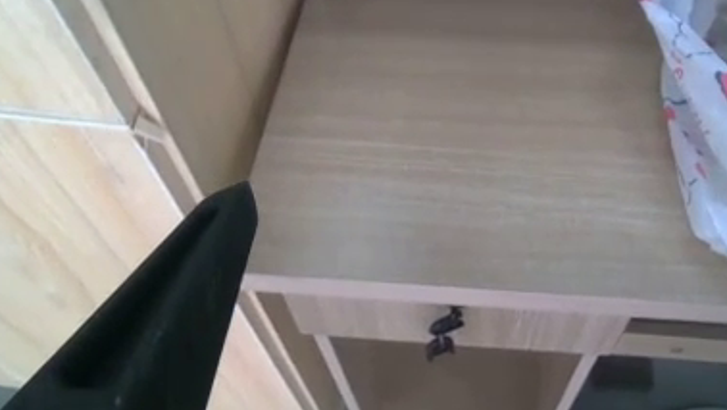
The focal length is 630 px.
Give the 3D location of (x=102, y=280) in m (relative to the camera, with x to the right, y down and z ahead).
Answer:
(-0.245, 0.072, 0.638)

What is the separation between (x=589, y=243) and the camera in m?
0.464

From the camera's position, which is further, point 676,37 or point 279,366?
point 279,366

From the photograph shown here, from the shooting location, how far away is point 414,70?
58.6cm

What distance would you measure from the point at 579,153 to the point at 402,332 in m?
0.212

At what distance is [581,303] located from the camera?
44.5 cm

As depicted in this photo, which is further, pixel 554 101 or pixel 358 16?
pixel 358 16

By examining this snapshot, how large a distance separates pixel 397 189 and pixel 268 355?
0.331 metres

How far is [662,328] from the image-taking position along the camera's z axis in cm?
50.3

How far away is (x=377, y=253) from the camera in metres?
0.477

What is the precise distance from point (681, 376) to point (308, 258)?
2.983ft

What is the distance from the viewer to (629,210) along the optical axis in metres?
0.478

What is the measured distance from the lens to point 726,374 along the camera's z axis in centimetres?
108.5

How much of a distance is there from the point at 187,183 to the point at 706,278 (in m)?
0.389

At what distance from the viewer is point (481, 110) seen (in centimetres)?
55.1

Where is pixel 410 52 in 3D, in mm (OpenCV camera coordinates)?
(44, -140, 599)

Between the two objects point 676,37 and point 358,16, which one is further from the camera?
point 358,16

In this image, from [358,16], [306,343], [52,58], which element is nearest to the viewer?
[52,58]

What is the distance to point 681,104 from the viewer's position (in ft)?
1.643

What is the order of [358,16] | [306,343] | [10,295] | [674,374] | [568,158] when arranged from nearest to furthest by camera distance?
[568,158]
[358,16]
[10,295]
[306,343]
[674,374]

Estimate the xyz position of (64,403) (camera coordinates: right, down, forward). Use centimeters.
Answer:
(-3.6, 2.4, 8.2)

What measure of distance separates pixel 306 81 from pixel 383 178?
13.1 centimetres

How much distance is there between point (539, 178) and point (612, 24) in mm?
209
